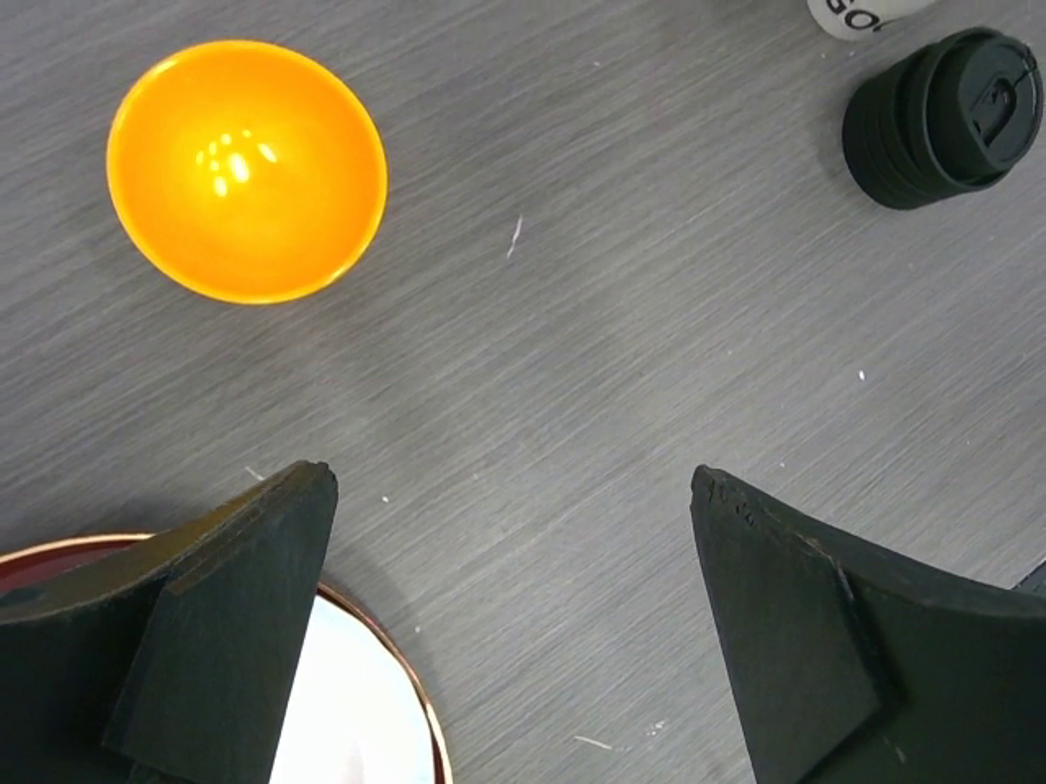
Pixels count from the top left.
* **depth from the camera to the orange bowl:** 306 millimetres
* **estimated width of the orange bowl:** 112 millimetres
